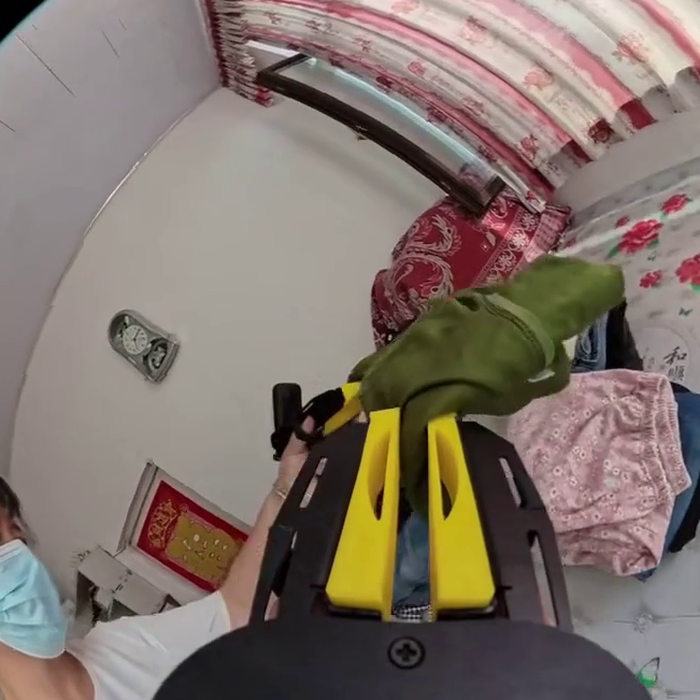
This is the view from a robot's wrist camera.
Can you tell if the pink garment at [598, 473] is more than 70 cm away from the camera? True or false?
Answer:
false
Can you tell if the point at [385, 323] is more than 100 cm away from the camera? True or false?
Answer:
true
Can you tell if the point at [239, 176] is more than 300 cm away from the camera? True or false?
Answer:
false
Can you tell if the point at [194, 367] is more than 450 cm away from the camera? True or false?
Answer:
false
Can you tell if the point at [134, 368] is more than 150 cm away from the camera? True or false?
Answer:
true
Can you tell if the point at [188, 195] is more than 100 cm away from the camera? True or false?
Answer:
true
